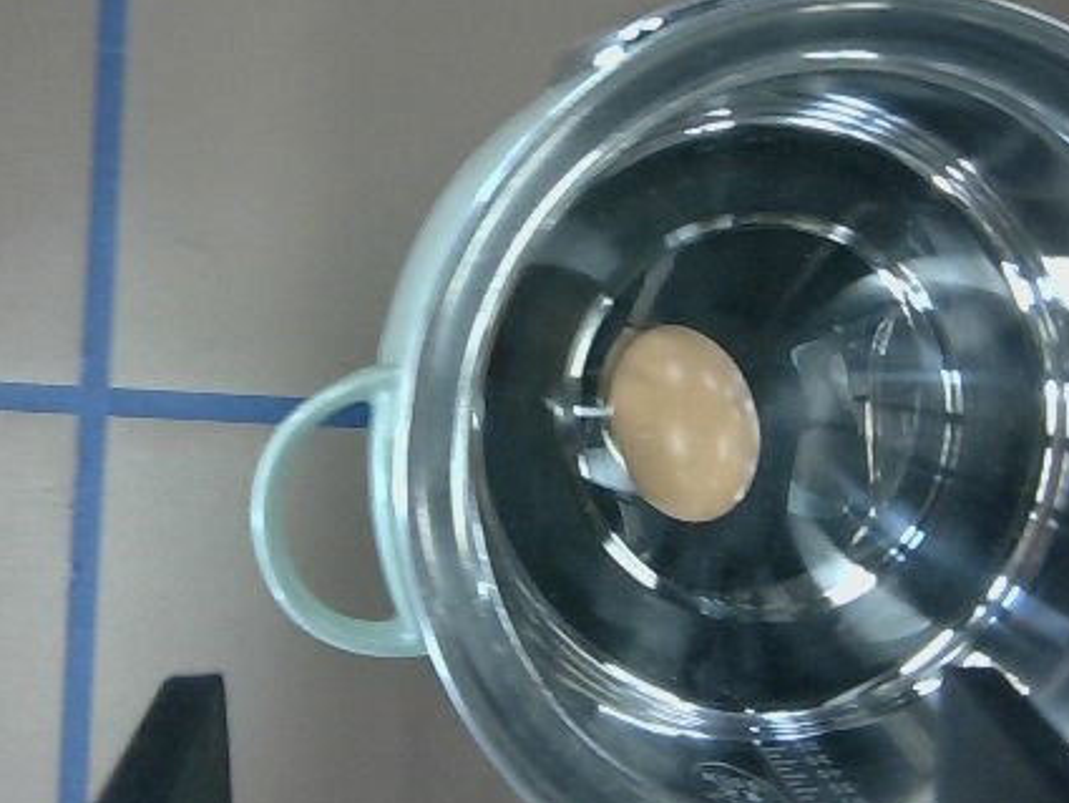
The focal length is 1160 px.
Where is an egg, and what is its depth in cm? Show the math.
Pixel: (682, 421)
Edges: (682, 325), (682, 519)
Apparent size = 519 - 325 = 194 px
True size ≈ 5.6 cm
Distance from the camera = focal length × true size / apparent size = 1160 × 5.6 / 194 = 33.5 cm
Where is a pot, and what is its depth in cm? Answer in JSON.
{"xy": [459, 539], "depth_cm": 27.7}
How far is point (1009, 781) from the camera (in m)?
0.13
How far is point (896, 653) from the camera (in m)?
0.36
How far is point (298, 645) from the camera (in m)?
0.40
